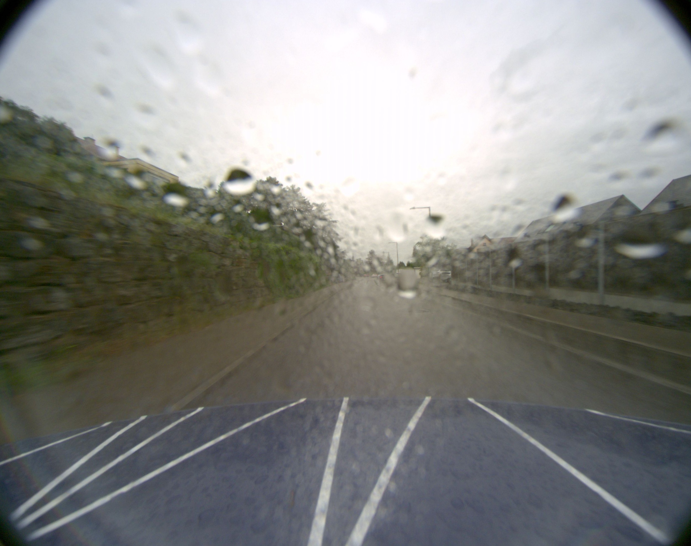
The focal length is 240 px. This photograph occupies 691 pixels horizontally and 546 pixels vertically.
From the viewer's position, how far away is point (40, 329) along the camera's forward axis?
3.72 m

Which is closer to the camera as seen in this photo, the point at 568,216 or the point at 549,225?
the point at 568,216

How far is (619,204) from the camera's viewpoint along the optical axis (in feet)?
88.6

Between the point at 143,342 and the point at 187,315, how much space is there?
1.31m

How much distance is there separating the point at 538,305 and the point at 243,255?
12.9 meters

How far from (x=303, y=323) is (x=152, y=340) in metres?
4.08

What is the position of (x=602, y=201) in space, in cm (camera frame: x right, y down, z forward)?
(3062, -890, 2900)

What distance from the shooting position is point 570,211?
33.8 m

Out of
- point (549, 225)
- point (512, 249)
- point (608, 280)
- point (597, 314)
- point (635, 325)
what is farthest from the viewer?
point (549, 225)

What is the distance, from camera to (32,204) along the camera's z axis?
4.08 m

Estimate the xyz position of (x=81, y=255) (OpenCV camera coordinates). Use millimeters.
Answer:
(-4912, -369, 4491)

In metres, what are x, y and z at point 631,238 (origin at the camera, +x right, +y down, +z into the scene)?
(8.78, -1.14, 7.49)

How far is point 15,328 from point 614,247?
1444cm

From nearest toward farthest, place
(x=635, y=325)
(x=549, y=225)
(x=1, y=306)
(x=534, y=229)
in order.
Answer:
(x=1, y=306) < (x=635, y=325) < (x=549, y=225) < (x=534, y=229)

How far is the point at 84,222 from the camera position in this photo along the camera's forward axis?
15.7 feet

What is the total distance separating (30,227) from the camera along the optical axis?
391 cm

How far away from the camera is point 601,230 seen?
8.42 m

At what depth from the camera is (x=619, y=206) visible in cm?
2703

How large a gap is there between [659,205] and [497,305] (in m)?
24.5

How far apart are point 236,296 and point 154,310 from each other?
379cm

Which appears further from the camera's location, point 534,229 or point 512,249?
point 534,229

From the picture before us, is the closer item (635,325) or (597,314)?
(635,325)

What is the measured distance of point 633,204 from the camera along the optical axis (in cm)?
2676
